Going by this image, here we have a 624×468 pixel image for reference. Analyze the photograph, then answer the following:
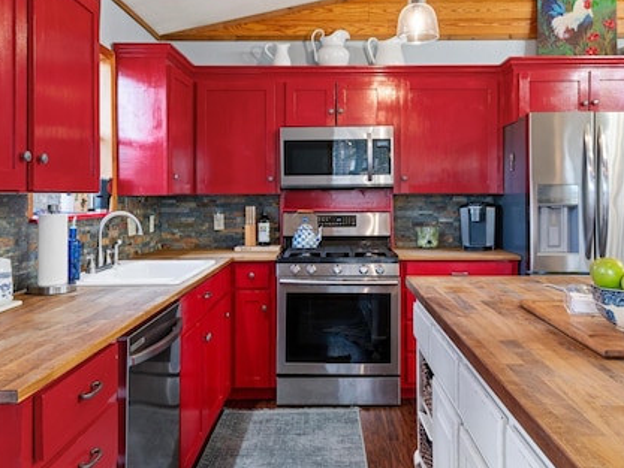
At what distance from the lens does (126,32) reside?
10.9ft

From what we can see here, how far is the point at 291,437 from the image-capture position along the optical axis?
9.66 feet

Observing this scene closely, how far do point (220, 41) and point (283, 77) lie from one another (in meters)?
0.67

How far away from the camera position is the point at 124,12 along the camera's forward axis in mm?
3294

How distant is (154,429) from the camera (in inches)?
77.6

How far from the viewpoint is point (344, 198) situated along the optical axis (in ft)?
12.7

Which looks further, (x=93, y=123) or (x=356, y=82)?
(x=356, y=82)

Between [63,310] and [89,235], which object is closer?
[63,310]

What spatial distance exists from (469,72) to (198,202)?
2.12 metres

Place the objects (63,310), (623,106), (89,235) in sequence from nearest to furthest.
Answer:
(63,310)
(89,235)
(623,106)

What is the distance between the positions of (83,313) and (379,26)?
305 cm

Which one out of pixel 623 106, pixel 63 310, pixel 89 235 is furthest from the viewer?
pixel 623 106

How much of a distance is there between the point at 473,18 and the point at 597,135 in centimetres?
141

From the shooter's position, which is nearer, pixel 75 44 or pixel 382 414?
pixel 75 44

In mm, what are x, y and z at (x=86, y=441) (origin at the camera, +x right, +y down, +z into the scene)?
(-574, 527, 1435)

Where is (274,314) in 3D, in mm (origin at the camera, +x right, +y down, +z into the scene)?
(-230, 498, 3421)

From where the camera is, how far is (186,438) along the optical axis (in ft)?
7.87

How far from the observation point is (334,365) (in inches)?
132

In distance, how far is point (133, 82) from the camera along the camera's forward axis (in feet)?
10.5

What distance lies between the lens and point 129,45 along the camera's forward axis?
316cm

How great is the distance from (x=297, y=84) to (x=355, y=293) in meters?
1.47

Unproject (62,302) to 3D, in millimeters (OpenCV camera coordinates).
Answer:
(-885, 241, 1968)

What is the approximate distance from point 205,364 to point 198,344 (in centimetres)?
19
